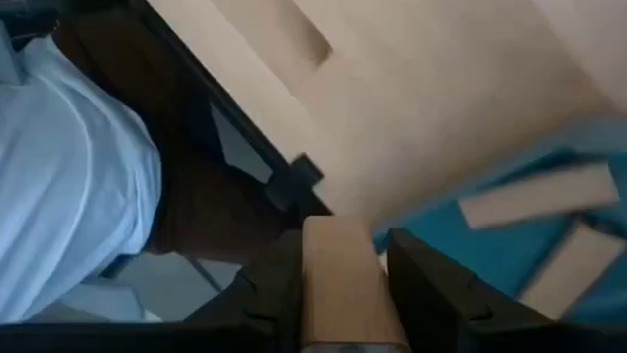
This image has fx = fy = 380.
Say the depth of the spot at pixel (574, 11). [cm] About 17.5 cm from the camera.
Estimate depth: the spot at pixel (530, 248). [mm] It's roughly 236 mm from the lens.
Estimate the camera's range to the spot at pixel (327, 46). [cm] Roughly 23.7 cm.
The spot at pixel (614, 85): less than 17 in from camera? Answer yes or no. yes
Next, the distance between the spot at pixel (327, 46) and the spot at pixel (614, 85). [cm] About 14.9 cm, straight-line.
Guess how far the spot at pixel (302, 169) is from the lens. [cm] Its depth is about 28.8 cm.
